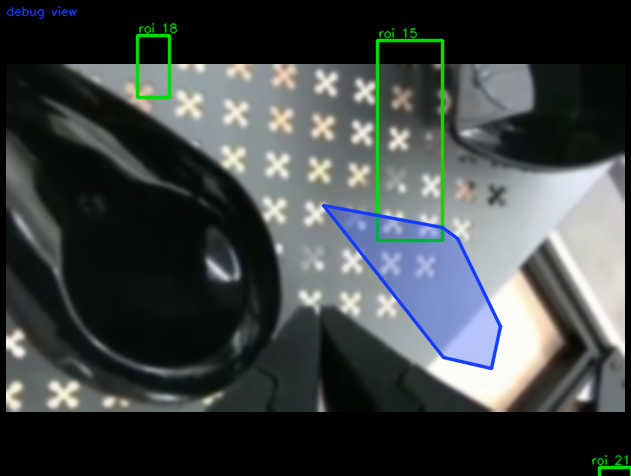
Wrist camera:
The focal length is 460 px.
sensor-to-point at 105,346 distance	0.097 m
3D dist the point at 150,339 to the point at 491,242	0.100 m
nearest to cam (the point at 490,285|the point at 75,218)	The point at 75,218
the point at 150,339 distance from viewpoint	0.100 m
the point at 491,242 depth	0.141 m
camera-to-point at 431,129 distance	0.133 m
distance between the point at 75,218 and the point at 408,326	0.090 m
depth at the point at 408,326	0.130 m
